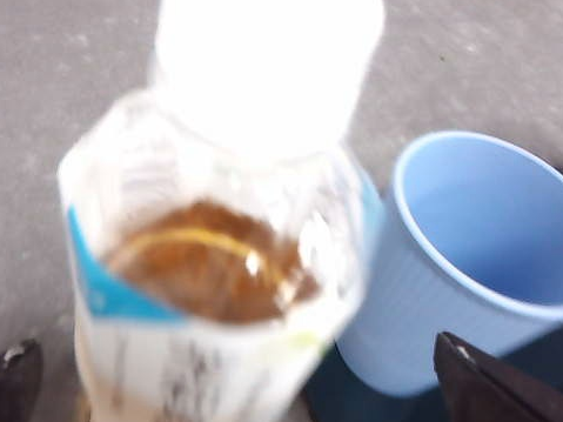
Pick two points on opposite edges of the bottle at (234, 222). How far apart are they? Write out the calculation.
Real size ≈ 6.0 cm
Opposite edges: (63, 210), (364, 232)
Size in pixels = √((364 − 63)² + (232 − 210)²) = 302 px
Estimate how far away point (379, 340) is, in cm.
23.1
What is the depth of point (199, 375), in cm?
9.7
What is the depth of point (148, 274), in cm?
8.7
